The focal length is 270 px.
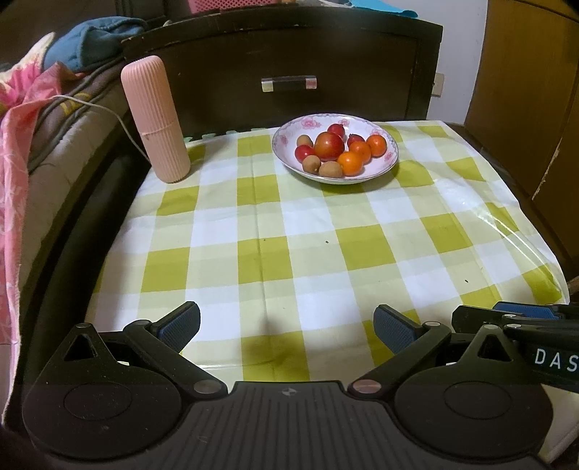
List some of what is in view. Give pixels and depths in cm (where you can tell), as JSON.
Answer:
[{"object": "large tomato", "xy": [328, 146], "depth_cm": 35.0}, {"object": "dark drawer cabinet", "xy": [289, 64], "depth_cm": 37.4}, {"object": "white floral plate", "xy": [384, 169], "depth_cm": 34.2}, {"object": "tall pink ribbed cylinder", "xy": [155, 119], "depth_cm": 28.9}, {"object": "wooden wall", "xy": [535, 90]}, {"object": "green-checked tablecloth", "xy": [289, 253], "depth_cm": 29.2}]

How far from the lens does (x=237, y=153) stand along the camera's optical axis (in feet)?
1.355

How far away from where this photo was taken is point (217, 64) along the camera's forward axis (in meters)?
0.360

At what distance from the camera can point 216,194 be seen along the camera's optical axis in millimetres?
352

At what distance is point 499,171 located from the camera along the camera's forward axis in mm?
698

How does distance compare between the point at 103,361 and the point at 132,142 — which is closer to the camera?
the point at 103,361

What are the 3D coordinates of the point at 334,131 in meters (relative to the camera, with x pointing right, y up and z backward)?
(0.071, 0.174, -0.389)

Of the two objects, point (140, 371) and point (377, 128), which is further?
point (377, 128)

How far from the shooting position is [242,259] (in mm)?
288

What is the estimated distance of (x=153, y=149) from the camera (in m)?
0.322

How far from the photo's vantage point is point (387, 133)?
0.376 m

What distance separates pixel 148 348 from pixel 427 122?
565 mm

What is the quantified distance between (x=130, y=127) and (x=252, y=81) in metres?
0.227

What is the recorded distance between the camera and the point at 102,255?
0.286 m

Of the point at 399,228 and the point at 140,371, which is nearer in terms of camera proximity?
the point at 140,371

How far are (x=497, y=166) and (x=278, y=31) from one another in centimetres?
83.8

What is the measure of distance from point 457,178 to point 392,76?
0.217 meters

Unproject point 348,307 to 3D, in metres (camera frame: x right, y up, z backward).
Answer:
(0.057, -0.060, -0.249)
